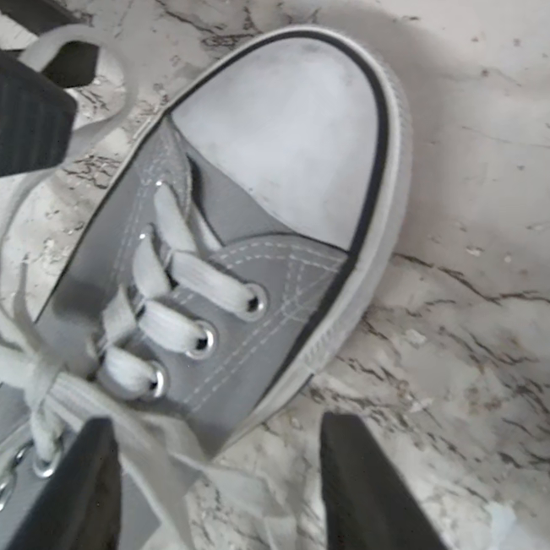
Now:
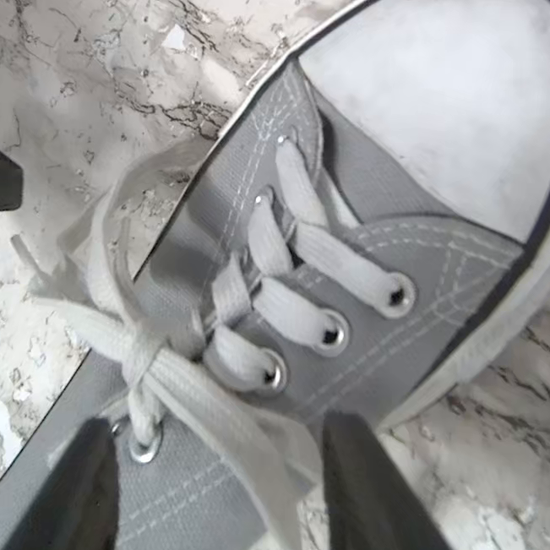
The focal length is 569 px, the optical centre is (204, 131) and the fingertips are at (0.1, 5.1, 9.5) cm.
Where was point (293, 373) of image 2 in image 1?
[172, 378]
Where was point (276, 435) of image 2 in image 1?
[159, 433]
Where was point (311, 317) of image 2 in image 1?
[185, 329]
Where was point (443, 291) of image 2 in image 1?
[288, 295]
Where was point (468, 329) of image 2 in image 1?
[312, 324]
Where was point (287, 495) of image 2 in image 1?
[176, 491]
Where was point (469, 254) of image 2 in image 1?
[305, 263]
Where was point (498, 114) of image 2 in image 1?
[320, 150]
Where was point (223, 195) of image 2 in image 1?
[113, 235]
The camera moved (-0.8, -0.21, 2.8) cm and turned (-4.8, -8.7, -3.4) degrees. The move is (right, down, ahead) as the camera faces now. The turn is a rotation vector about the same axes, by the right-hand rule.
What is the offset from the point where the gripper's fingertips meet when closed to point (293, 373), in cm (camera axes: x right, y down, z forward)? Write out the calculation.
Match in image 1: (172, 378)
Lens distortion: small
Without the rotation = (172, 378) rotated by (4.8, 8.7, 3.4) degrees = (245, 324)
Shift in y = 324 − 373 = -49 px
Pixels from centre = 324 − 131 = 193 px
Depth = (focal length × move down − pixels from centre × move ahead) / shift = (569 × (-0.21) − 193 × 2.8) / (-49) = (-119.49 − 540.4) / (-49) = -659.89 / (-49) = 13.5 cm
Right of the camera ≈ 2.1 cm
Down from the camera ≈ 5.3 cm
From the fingertips = (right, down, depth) − fingertips = (2.1, 5.3, 13.5) − (0.1, 5.1, 9.5) = (2.0, 0.2, 4.0) cm
Would the fingertips close on that exact spot? no
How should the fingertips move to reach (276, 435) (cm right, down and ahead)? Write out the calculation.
Match in image 1: (159, 433)
Lens distortion: small
Without the rotation = (159, 433) rotated by (4.8, 8.7, 3.4) degrees = (230, 373)
Shift in y = 373 − 435 = -62 px
Pixels from centre = 373 − 131 = 242 px
Depth = (focal length × move down − pixels from centre × move ahead) / shift = (569 × (-0.21) − 242 × 2.8) / (-62) = (-119.49 − 677.6) / (-62) = -797.09 / (-62) = 12.9 cm
Right of the camera ≈ 1.6 cm
Down from the camera ≈ 6.4 cm
From the fingertips = (right, down, depth) − fingertips = (1.6, 6.4, 12.9) − (0.1, 5.1, 9.5) = (1.5, 1.3, 3.4) cm
Would the fingertips close on that exact spot? no
